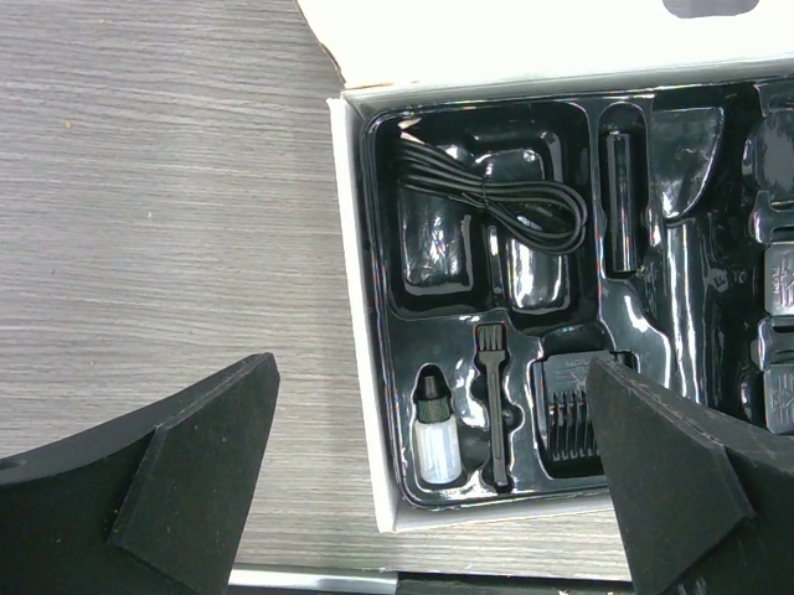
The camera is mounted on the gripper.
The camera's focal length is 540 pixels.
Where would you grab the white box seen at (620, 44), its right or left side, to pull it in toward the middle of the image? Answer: Left.
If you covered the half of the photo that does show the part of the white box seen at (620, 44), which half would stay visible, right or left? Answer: Left.
